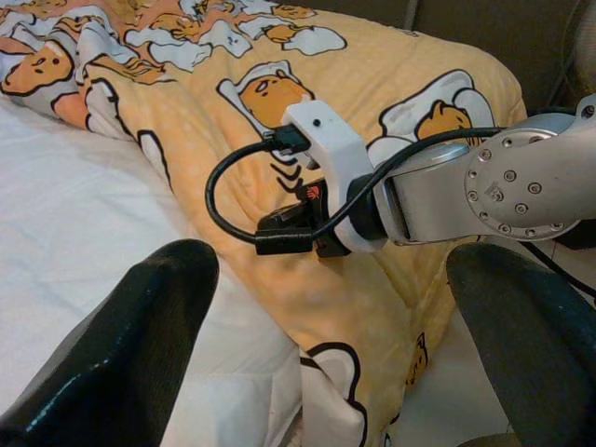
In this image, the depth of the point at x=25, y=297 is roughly 30.3 cm.
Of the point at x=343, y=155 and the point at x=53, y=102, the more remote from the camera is the point at x=53, y=102.
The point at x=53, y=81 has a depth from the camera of 50.2 cm.
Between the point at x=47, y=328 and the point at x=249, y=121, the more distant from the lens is the point at x=249, y=121.
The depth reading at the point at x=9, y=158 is 44.0 cm.
